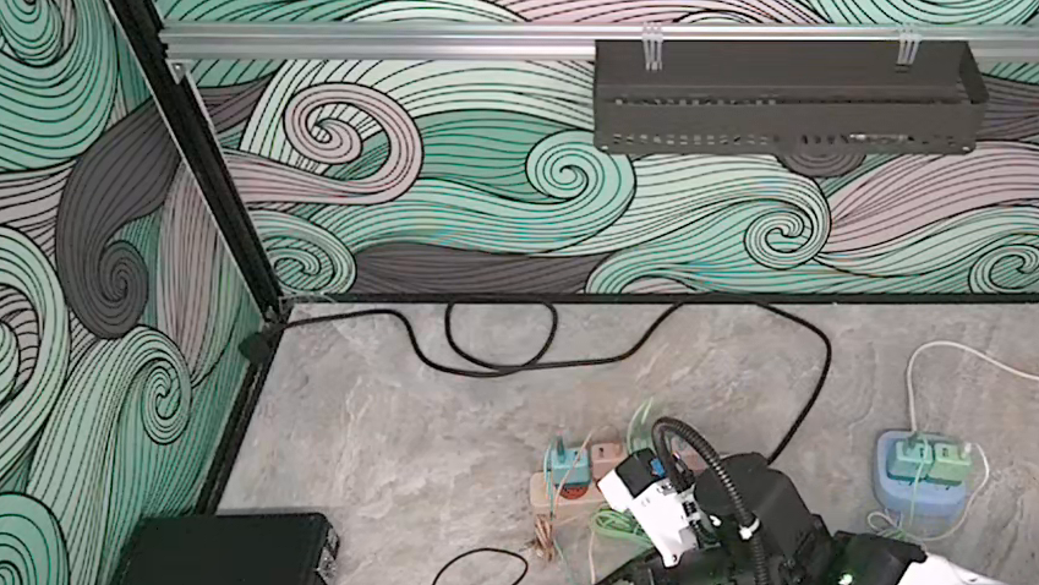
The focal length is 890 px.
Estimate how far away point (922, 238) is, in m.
1.215
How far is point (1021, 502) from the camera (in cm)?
102.9
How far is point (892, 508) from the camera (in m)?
1.014
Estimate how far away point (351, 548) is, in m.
0.991
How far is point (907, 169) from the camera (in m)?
1.134
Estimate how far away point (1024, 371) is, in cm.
115.4
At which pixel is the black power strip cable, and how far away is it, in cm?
(507, 337), 120.3 cm
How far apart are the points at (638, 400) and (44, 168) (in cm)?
65.9
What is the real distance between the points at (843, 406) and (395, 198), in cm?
63.7
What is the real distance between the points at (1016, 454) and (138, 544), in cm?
99.0
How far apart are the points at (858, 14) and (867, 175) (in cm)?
22.5
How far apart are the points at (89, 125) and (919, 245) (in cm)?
99.2
